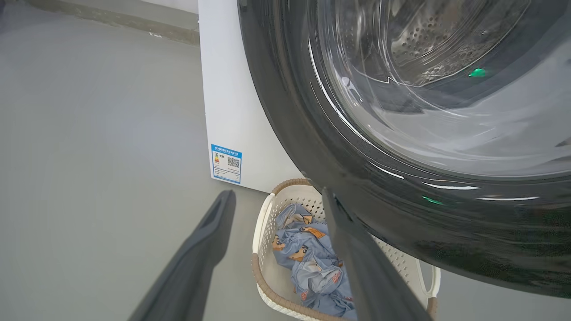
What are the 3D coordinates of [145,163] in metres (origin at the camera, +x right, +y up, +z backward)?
(-0.337, -0.018, -0.529)

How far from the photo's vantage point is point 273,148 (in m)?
0.41

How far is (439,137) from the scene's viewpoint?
34.5 centimetres

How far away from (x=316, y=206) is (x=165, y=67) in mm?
794

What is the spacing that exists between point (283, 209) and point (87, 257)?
0.36 meters

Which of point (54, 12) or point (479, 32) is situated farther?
point (54, 12)

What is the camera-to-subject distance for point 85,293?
0.34 metres

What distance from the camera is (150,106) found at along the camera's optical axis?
670mm

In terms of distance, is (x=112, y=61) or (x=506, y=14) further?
(x=112, y=61)

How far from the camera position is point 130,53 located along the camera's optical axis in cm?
85.8

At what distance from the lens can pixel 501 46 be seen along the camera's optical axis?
0.27 m

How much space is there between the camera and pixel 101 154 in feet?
1.71

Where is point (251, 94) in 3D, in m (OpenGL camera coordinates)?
(-0.050, 0.096, -0.341)

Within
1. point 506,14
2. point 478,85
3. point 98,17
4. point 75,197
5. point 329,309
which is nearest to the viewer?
point 506,14

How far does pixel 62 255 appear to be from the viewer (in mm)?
366

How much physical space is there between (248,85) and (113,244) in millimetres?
380

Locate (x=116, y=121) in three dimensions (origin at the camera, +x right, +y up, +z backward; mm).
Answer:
(-466, 97, -601)

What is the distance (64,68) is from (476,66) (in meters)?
1.13

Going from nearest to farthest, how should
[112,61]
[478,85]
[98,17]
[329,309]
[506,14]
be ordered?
[506,14]
[478,85]
[329,309]
[112,61]
[98,17]

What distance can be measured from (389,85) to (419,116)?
70mm

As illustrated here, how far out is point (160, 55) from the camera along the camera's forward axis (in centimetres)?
89.9

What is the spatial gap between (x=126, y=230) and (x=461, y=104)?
613 mm

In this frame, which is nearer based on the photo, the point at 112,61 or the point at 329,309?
the point at 329,309
